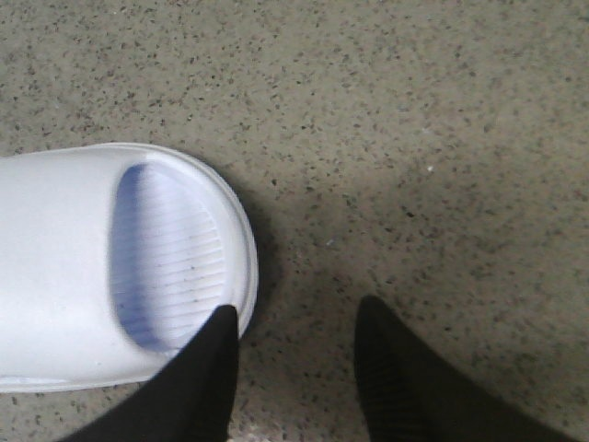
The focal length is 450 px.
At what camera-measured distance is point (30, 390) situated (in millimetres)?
175

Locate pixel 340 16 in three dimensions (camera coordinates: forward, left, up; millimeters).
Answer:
(229, -22, 99)

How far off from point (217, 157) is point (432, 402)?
16.4 centimetres

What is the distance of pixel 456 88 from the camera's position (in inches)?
8.26

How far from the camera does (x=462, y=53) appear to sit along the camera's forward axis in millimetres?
215

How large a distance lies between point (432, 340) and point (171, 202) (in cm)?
11.9

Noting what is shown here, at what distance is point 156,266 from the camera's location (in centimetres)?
17.9

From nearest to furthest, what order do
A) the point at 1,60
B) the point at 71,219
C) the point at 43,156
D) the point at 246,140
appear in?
the point at 71,219, the point at 43,156, the point at 246,140, the point at 1,60

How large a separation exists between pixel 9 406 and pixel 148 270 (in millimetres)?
85

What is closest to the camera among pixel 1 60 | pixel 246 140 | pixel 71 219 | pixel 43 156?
pixel 71 219

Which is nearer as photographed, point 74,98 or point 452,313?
point 452,313

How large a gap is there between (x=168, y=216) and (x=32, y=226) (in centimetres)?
4.8

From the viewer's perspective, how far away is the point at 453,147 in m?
0.201

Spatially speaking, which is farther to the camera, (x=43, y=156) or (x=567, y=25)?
(x=567, y=25)

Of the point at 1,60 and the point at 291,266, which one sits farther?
the point at 1,60

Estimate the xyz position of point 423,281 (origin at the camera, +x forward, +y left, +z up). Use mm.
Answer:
(185, -52, -29)

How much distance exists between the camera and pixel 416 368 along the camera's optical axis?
80 mm

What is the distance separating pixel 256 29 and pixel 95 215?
12.8 centimetres

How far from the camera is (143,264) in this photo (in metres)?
0.178

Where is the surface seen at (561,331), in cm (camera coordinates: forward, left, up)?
(17.5, -10.1, -4.6)

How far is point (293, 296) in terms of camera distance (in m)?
0.189

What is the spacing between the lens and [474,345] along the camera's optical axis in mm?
176

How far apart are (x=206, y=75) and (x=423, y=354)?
18.4 centimetres
